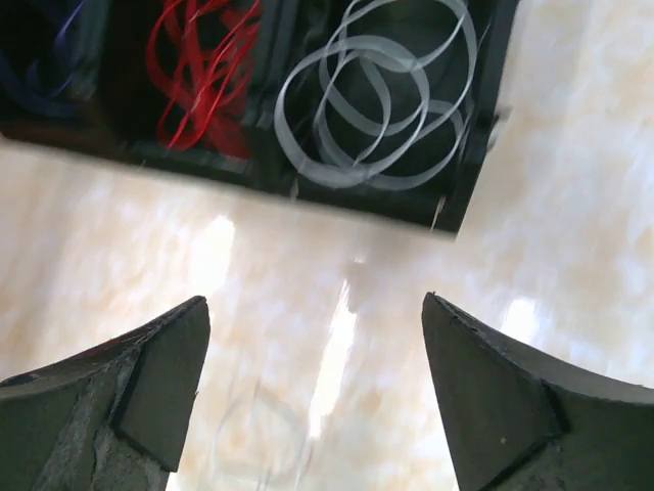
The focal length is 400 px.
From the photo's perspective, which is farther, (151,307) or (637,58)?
(151,307)

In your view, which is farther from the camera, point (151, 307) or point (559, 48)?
point (151, 307)

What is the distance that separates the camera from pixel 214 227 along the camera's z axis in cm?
31.4

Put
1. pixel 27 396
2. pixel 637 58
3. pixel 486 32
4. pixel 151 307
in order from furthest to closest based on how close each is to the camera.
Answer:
pixel 151 307 > pixel 637 58 > pixel 486 32 > pixel 27 396

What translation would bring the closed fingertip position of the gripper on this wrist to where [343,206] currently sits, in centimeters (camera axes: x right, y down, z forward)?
(1.4, -4.7, 10.5)

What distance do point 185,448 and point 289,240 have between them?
190mm

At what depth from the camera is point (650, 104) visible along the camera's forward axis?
0.803 ft

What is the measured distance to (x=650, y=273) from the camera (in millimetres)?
246

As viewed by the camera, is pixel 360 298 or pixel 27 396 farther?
pixel 360 298

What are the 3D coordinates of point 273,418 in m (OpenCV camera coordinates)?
(-0.041, 0.129, 0.304)

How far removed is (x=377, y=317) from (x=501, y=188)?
12.1 centimetres

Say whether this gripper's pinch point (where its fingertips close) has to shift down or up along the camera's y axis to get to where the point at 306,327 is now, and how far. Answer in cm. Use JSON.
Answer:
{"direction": "down", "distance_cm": 3.8}

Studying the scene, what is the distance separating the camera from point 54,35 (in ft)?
1.090

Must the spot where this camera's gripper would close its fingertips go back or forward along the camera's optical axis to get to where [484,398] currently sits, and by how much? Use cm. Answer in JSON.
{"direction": "back", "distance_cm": 5.5}

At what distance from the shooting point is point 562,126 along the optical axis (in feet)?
0.841

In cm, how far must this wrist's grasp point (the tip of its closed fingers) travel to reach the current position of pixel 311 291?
14.8

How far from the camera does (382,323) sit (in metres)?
0.284

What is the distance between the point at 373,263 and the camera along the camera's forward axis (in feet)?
0.936

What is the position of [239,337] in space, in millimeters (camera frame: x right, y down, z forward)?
(-67, 68, 310)

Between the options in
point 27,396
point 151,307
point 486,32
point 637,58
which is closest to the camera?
point 27,396

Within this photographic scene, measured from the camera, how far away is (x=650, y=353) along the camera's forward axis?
0.807 feet

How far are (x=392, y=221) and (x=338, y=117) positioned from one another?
86 mm

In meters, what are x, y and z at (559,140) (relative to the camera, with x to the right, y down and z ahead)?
(0.151, -0.070, 0.257)

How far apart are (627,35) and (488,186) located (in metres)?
0.123

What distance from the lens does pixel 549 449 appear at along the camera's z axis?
0.068 m

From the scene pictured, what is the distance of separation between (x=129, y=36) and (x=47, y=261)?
213 mm

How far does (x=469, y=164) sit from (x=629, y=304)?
0.494ft
